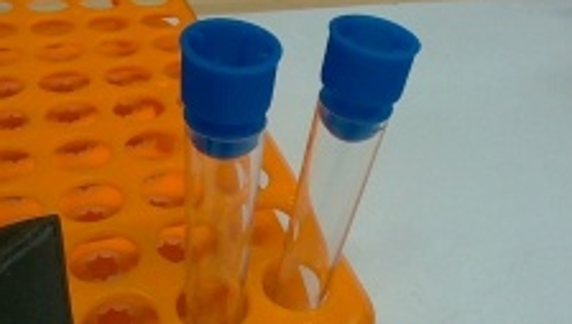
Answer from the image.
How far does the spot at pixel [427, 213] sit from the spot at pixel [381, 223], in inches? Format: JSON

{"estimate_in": 0.9}

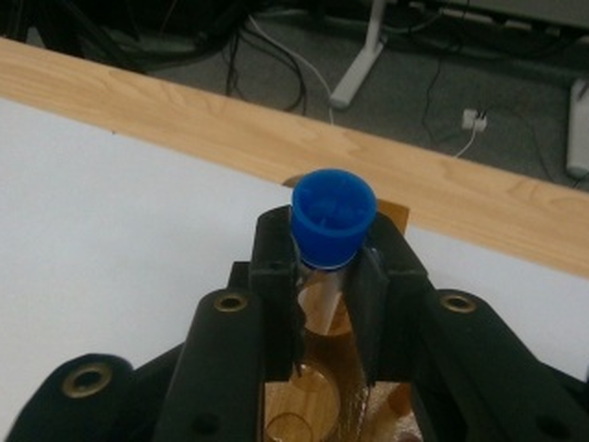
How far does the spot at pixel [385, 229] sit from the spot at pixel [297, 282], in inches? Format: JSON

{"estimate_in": 0.9}

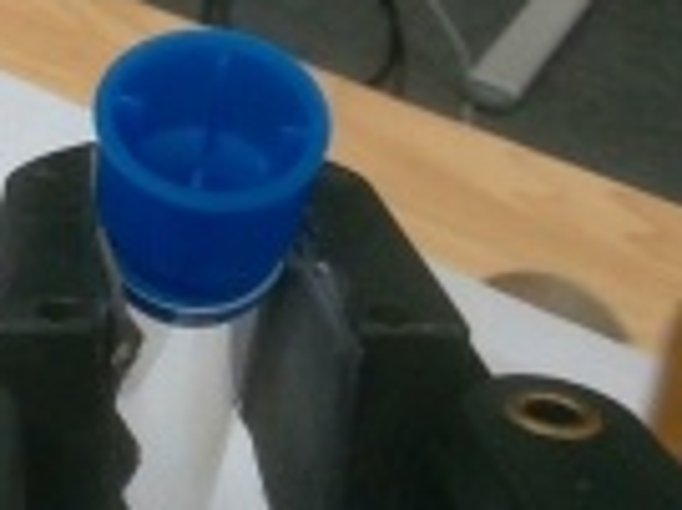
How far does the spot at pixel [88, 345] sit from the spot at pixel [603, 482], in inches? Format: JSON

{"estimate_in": 1.3}

